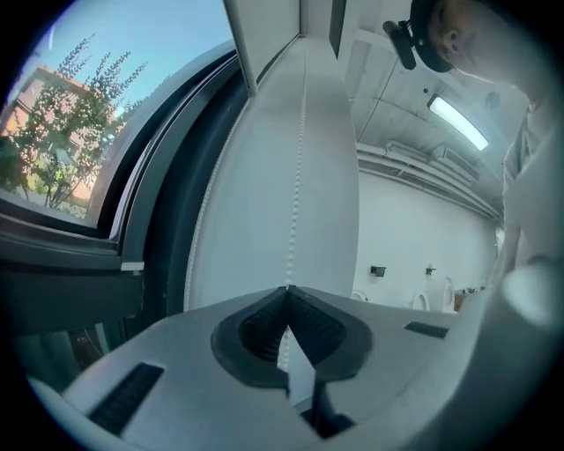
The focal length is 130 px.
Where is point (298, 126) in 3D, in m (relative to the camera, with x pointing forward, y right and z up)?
(0.201, 0.027, 0.170)

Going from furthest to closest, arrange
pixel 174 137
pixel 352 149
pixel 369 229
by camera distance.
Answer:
pixel 369 229 → pixel 352 149 → pixel 174 137

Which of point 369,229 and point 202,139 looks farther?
point 369,229

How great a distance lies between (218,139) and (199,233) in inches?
6.15

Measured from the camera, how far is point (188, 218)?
15.9cm

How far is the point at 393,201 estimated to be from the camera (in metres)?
1.63

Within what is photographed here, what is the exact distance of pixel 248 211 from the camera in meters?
0.17

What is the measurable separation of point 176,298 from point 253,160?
0.23 metres

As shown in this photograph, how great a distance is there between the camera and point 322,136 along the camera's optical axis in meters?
0.19

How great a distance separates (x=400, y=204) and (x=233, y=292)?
237.6 centimetres

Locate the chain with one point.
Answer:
(299,159)

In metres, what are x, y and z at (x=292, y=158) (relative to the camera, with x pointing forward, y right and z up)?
(0.191, 0.014, 0.099)

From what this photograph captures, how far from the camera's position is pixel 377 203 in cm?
163.7

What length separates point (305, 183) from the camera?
177mm

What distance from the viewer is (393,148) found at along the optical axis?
49.47 inches

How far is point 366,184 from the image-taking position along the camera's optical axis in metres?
1.70

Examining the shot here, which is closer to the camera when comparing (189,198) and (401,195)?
(189,198)

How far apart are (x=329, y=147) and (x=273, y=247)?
0.561ft
